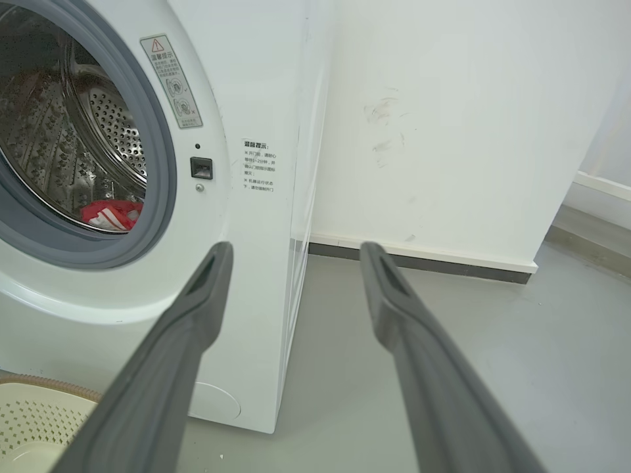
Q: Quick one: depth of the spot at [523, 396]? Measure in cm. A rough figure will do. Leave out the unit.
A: 71
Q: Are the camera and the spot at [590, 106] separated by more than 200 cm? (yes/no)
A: no
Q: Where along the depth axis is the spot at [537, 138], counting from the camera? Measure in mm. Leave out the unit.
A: 836
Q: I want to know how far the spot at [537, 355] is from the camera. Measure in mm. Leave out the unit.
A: 814
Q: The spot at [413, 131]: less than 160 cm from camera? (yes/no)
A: yes
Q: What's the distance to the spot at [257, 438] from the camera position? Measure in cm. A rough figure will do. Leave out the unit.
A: 56
